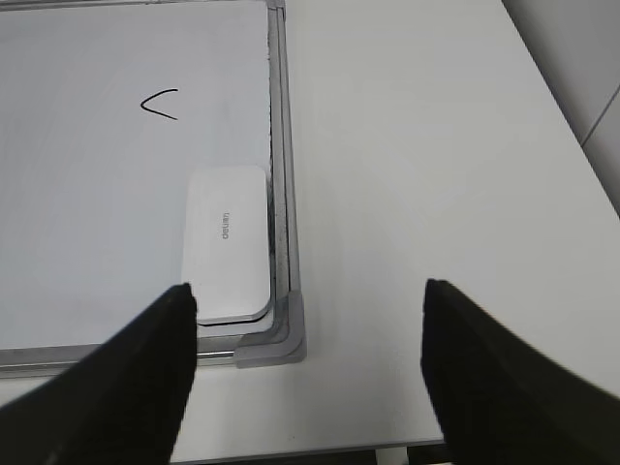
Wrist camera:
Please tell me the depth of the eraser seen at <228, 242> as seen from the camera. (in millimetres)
I'd estimate 348 mm.
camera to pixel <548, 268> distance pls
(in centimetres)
It's roughly 37.3 cm from the lens.
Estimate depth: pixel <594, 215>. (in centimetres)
The camera is 40.2 cm from pixel <594, 215>.
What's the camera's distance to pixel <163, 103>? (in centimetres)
Somewhere near 47.1 cm.
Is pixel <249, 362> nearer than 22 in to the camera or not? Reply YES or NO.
YES.
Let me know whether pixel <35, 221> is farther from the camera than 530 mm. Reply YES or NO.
NO.
